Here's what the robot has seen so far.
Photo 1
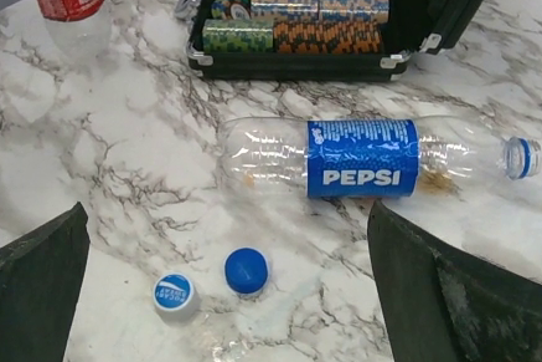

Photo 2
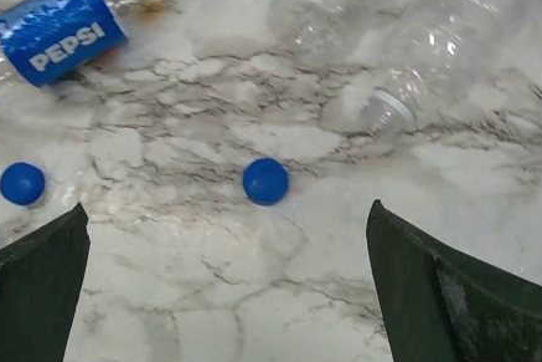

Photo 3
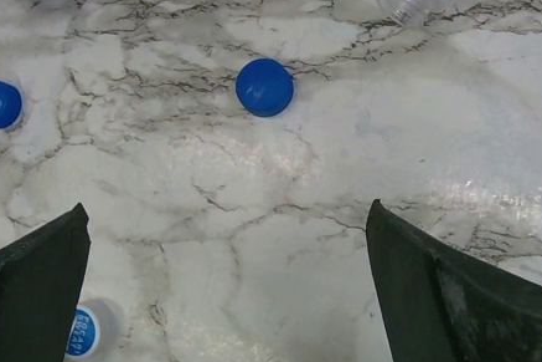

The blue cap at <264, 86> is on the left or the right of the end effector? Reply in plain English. The lateral correction needed for the blue cap at <264, 86> is to the right.
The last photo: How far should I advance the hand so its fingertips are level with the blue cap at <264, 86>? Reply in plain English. Measured along the approach axis, the fingertips are short of the blue cap at <264, 86> by 113 millimeters.
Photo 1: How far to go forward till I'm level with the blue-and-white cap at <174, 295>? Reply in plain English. The blue-and-white cap at <174, 295> lies ahead of the gripper tips, along the gripper axis, by 59 millimeters.
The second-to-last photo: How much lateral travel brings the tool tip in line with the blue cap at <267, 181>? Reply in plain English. The left-right offset of the blue cap at <267, 181> with respect to the end effector is 20 millimeters to the right.
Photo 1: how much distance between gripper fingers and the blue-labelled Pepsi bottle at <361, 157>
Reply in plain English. Measured from the fingertips, the blue-labelled Pepsi bottle at <361, 157> is 210 millimeters away.
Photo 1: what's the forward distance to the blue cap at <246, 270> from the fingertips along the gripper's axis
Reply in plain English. The fingertips would come level with the blue cap at <246, 270> after a forward move of 76 millimeters.
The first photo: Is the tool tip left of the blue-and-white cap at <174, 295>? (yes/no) no
